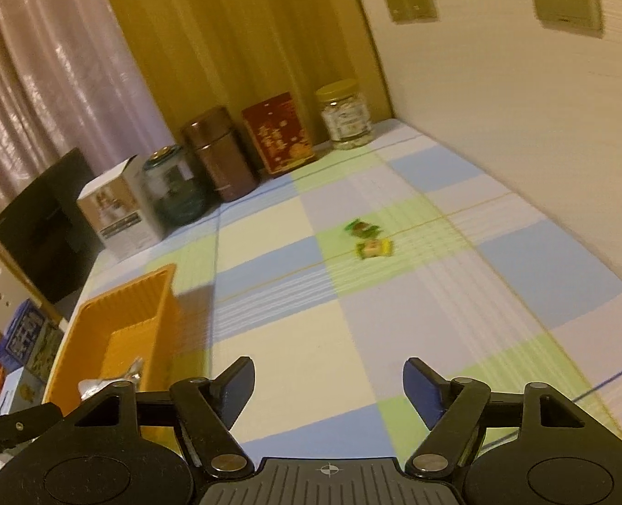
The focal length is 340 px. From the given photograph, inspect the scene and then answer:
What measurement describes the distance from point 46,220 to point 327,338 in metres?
0.941

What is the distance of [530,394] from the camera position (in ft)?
0.235

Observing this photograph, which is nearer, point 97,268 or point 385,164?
point 385,164

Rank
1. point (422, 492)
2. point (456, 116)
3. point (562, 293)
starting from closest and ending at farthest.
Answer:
point (422, 492) → point (562, 293) → point (456, 116)

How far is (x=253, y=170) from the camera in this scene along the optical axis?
73.2 cm

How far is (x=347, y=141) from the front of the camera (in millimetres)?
712

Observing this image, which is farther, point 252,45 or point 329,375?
point 252,45

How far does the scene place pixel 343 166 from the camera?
672 mm

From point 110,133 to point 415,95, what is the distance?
1.431 meters

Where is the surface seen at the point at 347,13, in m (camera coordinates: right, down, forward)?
(0.074, -0.546, 0.641)

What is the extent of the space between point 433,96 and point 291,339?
50.0 centimetres

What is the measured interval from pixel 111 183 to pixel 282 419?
586 millimetres

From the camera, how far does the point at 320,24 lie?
2.127 ft

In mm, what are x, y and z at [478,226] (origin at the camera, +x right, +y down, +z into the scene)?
(216, -37, 407)

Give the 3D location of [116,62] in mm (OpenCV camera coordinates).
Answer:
(-895, -891, 1222)

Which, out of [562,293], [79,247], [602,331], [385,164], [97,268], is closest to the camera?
[602,331]

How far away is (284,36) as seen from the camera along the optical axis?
651 millimetres

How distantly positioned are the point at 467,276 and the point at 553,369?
0.148 meters

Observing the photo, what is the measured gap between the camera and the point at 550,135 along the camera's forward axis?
0.313 meters

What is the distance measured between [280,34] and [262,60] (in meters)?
0.073

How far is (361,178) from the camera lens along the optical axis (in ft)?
1.990

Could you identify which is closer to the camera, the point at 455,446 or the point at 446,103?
the point at 455,446

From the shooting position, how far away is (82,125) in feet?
4.410
